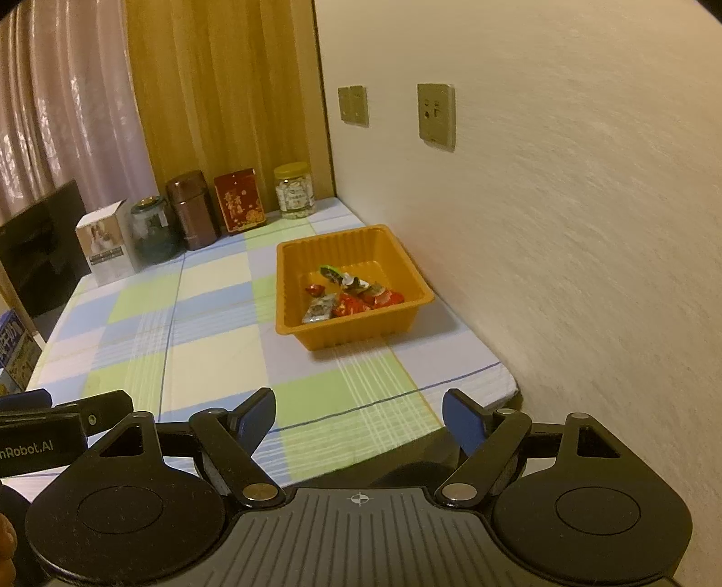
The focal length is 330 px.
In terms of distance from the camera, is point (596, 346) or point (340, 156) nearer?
point (596, 346)

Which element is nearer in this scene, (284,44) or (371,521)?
(371,521)

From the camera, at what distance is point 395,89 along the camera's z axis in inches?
19.12

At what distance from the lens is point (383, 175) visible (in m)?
0.637

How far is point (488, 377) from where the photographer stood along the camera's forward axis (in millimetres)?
403

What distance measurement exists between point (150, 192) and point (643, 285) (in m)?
1.889

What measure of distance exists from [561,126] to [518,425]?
0.899 feet

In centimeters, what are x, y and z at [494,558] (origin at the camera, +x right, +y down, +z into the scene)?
(2.1, 4.0, 3.8)

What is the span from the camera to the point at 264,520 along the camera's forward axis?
4.7 cm

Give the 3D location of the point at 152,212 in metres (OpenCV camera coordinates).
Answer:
(-0.527, -0.214, 0.733)

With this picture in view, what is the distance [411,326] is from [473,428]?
1.320 feet

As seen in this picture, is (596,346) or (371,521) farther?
(596,346)

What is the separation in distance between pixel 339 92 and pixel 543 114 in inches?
23.54

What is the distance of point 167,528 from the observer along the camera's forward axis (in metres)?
0.040

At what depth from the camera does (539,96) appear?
0.243m

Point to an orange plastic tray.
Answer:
(297,289)

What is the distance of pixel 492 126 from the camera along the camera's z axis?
1.055ft

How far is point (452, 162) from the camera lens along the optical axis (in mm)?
415
